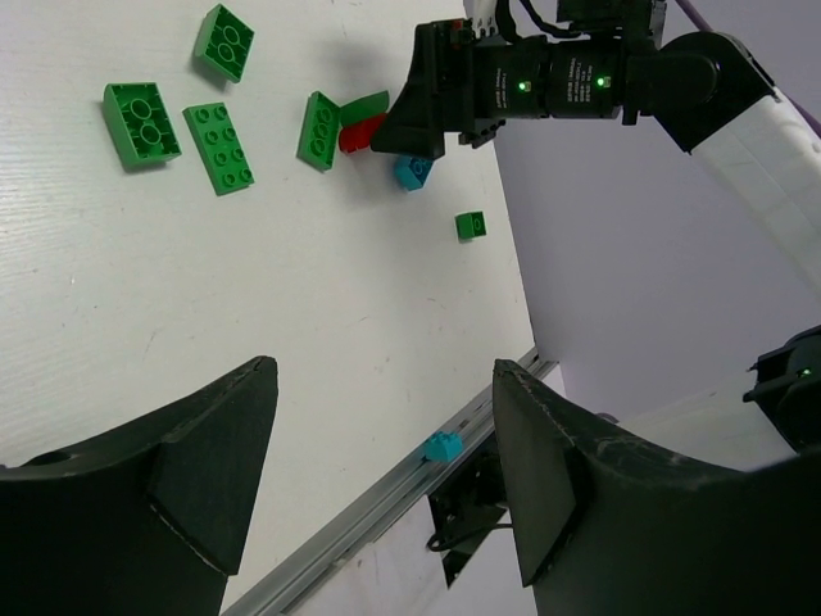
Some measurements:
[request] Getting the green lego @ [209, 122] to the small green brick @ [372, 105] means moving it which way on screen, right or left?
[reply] right
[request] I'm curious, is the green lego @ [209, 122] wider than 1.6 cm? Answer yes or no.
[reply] yes
